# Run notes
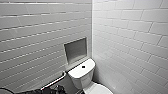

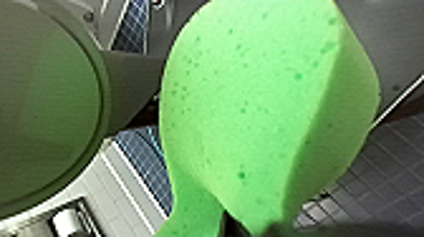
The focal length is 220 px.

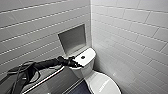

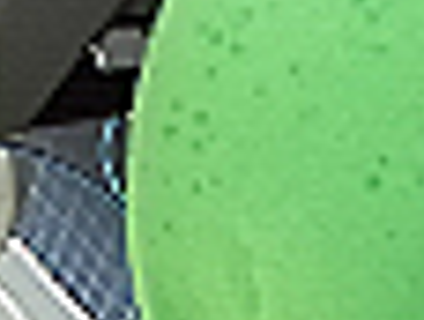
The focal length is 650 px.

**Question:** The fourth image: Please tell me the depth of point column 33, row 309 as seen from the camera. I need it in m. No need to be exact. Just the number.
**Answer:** 1.29

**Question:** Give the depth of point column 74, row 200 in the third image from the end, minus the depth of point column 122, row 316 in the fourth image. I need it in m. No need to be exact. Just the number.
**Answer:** -0.21

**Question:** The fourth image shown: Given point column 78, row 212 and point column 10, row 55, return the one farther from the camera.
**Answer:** point column 78, row 212

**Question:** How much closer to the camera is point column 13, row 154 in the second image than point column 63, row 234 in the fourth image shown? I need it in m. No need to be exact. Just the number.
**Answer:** 1.16

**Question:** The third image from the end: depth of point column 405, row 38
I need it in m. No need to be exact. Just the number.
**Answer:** 0.34

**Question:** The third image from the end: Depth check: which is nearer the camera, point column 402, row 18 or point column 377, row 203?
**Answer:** point column 402, row 18

